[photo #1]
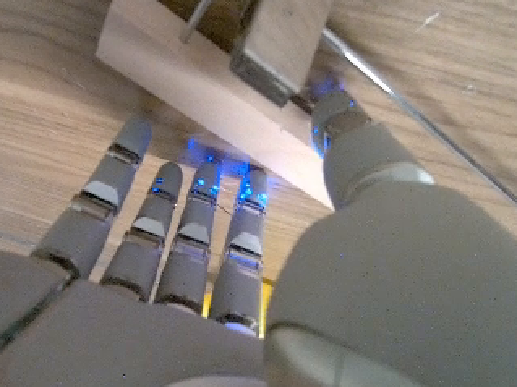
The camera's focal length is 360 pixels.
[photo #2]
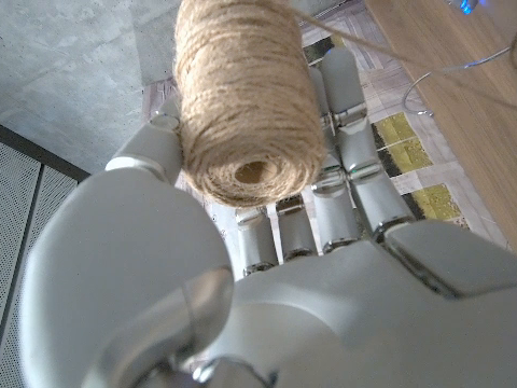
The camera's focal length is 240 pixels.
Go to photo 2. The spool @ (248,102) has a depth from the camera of 3.3 in.
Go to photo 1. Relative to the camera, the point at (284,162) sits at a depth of 6.1 in.
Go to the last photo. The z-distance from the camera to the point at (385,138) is 23.8 in.
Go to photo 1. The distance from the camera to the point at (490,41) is 4.8 in.
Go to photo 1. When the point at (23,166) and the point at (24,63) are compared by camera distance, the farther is the point at (23,166).
